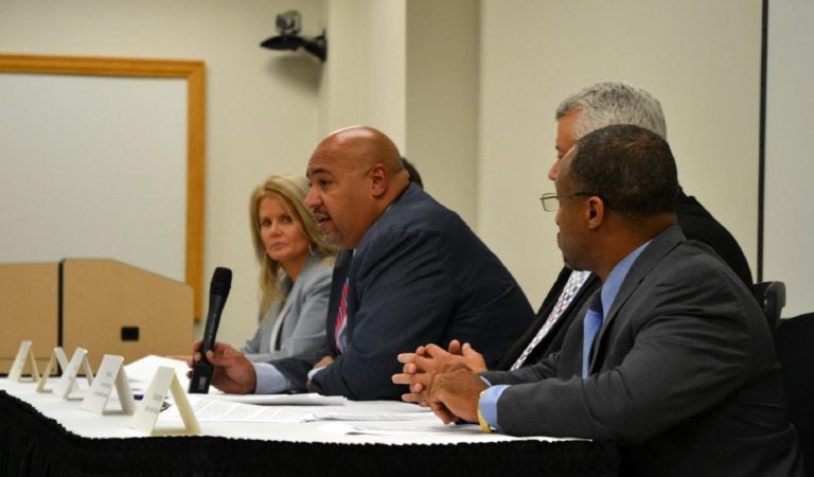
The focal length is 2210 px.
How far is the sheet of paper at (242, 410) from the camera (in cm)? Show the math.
Edge pixels: (194, 412), (305, 414)
Actual size ≈ 19.7 cm
Apparent size = sqrt((305 - 194)^2 + (414 - 412)^2) = 111 px
Depth = focal length * actual size / apparent size = 2210 * 19.7 / 111 = 392.2 cm
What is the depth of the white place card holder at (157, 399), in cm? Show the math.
Edge pixels: (130, 423), (199, 423)
Actual size ≈ 10.2 cm
Apparent size = 199 - 130 = 69 px
Depth = focal length * actual size / apparent size = 2210 * 10.2 / 69 = 326.7 cm
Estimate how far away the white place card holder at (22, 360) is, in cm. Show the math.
Edge pixels: (21, 341), (21, 380)
Actual size ≈ 9.6 cm
Apparent size = 380 - 341 = 39 px
Depth = focal length * actual size / apparent size = 2210 * 9.6 / 39 = 544.0 cm
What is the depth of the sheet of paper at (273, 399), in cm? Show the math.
Edge pixels: (216, 398), (345, 398)
Actual size ≈ 26.4 cm
Apparent size = 345 - 216 = 129 px
Depth = focal length * actual size / apparent size = 2210 * 26.4 / 129 = 452.3 cm
